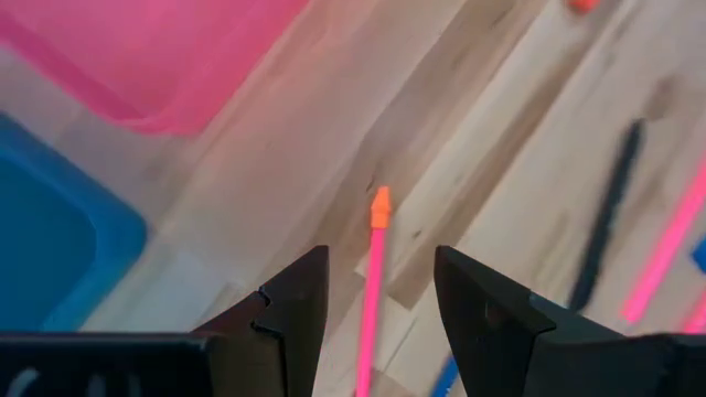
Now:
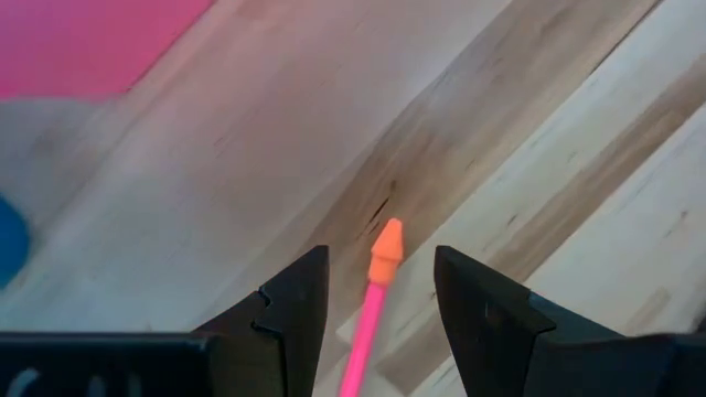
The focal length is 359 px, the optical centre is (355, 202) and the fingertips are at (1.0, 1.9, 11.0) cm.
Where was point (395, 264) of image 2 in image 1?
[389, 215]
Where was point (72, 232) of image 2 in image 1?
[173, 224]
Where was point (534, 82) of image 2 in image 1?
[454, 93]
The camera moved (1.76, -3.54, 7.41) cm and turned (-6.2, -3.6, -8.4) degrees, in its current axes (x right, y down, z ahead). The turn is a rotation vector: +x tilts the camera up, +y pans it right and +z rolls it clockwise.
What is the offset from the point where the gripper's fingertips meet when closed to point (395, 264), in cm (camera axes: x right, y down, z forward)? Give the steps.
Same point in image 1: (389, 215)
Lens distortion: small
Without the rotation = (389, 215) rotated by (6.2, 3.6, 8.4) degrees = (412, 183)
Disparity in y = 183 - 264 = -81 px
Pixels from centre = 183 - 202 = -19 px
Depth = (focal length · move down - pixels from centre · move ahead) / disparity = (359 · (-3.54) - (-19) · 7.41) / (-81) = (-1270.86 - (-140.79)) / (-81) = -1130.07 / (-81) = 14.0 cm
Right of the camera = (x - centre x) · depth / focal length = (395 - 355) · 14.0 / 359 = 1.6 cm
Down from the camera = (y - centre y) · depth / focal length = (264 - 202) · 14.0 / 359 = 2.4 cm
From the fingertips = (right, down, depth) - fingertips = (1.6, 2.4, 14.0) - (1.0, 1.9, 11.0) = (0.6, 0.5, 3.0) cm
Between the fingers? no
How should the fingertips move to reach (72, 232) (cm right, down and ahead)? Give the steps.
Same point in image 1: (173, 224)
Lens distortion: small
Without the rotation = (173, 224) rotated by (6.2, 3.6, 8.4) degrees = (202, 161)
Disparity in x = 202 - 72 = 130 px
Pixels from centre = 202 - 355 = -153 px
Depth = (focal length · move right - pixels from centre · move ahead) / disparity = (359 · 1.76 - (-153) · 7.41) / 130 = (631.84 - (-1133.73)) / 130 = 1765.57 / 130 = 13.6 cm
Right of the camera ≈ -10.9 cm
Down from the camera ≈ 1.1 cm
From the fingertips = (right, down, depth) - fingertips = (-10.9, 1.1, 13.6) - (1.0, 1.9, 11.0) = (-11.9, -0.8, 2.6) cm
Between the fingers? no
